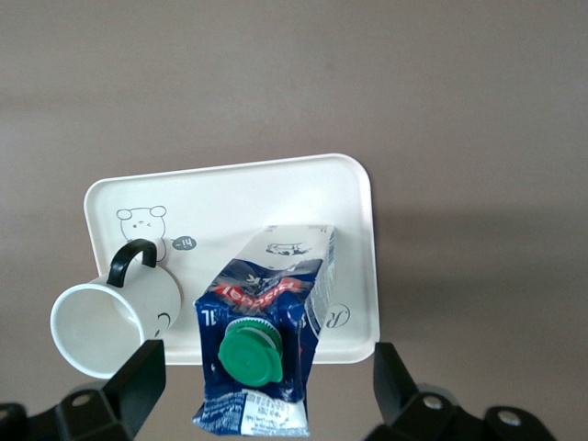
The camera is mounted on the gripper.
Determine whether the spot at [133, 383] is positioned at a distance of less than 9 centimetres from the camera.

no

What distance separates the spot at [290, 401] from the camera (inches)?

6.9

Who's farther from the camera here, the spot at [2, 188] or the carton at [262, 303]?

spot at [2, 188]

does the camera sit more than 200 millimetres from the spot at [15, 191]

yes

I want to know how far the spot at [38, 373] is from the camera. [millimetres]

454

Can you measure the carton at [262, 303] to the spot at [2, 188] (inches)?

15.5

